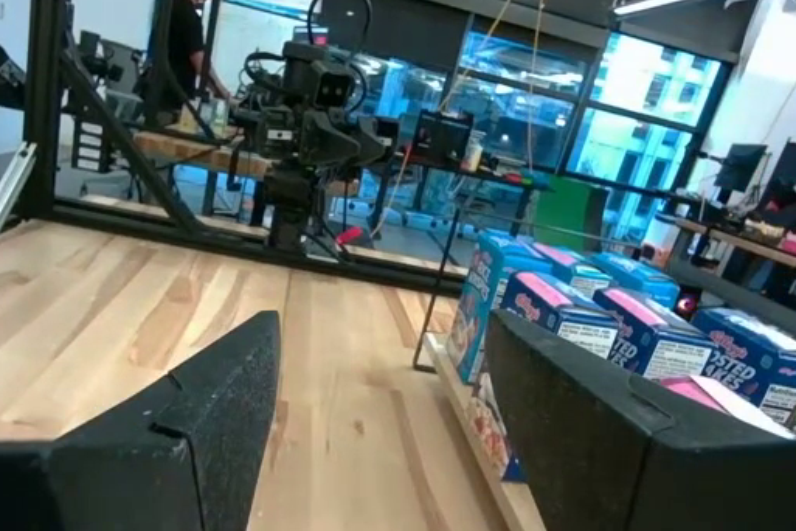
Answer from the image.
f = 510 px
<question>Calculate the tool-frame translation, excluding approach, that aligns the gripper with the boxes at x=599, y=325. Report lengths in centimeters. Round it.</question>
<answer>right: 14 centimeters, down: 9 centimeters</answer>
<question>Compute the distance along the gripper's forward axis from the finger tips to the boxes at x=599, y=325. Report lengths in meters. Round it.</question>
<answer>0.17 meters</answer>
